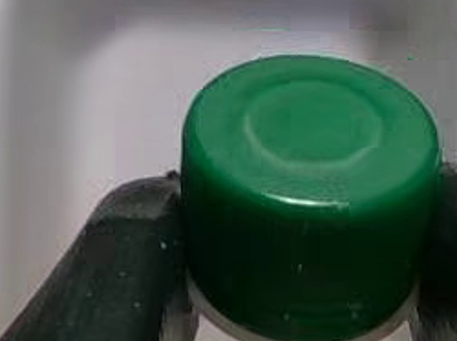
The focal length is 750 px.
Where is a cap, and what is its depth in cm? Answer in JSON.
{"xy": [309, 194], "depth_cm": 7.7}
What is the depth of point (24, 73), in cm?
25.6
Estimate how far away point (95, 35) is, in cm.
26.0
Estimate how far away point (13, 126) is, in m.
0.256
